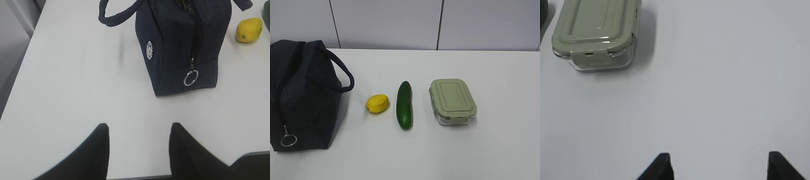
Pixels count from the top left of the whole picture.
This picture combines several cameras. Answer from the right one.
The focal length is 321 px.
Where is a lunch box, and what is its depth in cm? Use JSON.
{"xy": [596, 24], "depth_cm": 41.7}
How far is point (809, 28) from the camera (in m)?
0.485
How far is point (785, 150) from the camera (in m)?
0.372
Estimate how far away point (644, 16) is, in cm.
51.1
